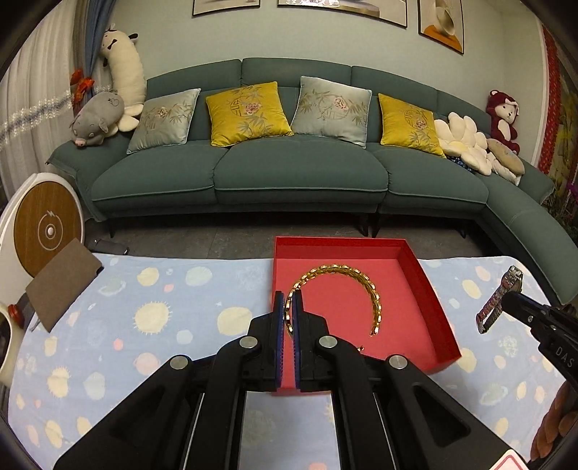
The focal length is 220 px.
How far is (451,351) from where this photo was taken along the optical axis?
0.21 meters

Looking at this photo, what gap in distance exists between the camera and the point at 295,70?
3.578 ft

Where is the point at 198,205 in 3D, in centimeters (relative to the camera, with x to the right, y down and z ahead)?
(-38.5, -15.8, 87.3)

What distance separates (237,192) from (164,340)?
0.66 m

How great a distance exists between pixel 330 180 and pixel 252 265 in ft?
1.85

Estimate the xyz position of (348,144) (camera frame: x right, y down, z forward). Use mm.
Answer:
(291, -490, 1012)

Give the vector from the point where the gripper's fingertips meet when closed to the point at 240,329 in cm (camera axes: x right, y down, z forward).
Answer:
(-6.8, 8.4, 15.6)

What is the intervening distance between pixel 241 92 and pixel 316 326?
51.15 inches

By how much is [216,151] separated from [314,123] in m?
0.53

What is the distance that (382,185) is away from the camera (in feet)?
2.77

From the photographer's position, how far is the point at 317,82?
1.03 meters

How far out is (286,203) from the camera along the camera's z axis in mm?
878

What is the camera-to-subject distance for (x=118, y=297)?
30.2 centimetres

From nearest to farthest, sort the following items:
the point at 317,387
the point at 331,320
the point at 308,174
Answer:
the point at 317,387, the point at 331,320, the point at 308,174

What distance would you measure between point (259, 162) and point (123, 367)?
0.80 meters

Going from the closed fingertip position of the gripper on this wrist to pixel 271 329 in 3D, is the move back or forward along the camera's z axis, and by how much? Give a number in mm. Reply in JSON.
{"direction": "back", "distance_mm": 40}

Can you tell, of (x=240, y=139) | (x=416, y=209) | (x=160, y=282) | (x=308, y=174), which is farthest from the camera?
(x=240, y=139)

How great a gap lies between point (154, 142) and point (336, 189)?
1003 millimetres

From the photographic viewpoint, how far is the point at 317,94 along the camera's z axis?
3.364 feet

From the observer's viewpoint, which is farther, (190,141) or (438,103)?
(438,103)

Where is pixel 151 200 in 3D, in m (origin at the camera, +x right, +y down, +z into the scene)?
(-0.591, -0.180, 0.809)

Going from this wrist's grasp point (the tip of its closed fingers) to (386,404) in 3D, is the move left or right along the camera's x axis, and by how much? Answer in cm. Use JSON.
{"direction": "right", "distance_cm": 3.3}

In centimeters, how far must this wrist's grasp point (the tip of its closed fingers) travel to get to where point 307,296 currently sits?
21.0

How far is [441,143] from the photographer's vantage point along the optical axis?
3.450 ft

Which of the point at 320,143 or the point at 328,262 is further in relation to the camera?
the point at 320,143

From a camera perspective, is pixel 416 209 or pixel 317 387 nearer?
pixel 317 387

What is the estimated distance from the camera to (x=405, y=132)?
1031 millimetres
